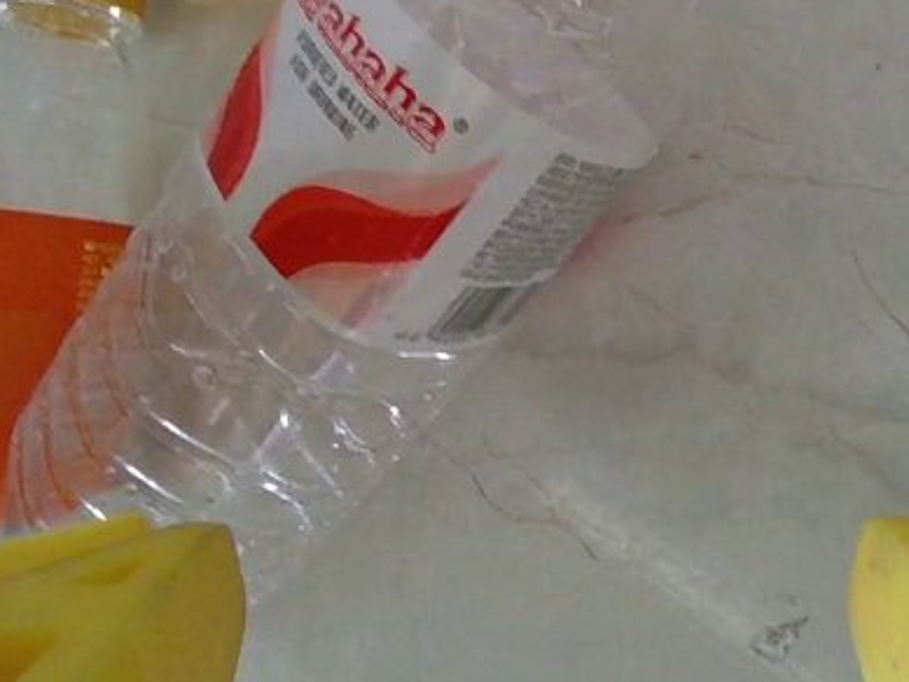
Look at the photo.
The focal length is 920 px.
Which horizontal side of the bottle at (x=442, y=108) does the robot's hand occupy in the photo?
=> Right
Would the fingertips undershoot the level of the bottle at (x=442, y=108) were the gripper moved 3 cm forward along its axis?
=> Yes
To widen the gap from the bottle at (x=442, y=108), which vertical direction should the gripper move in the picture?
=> Down
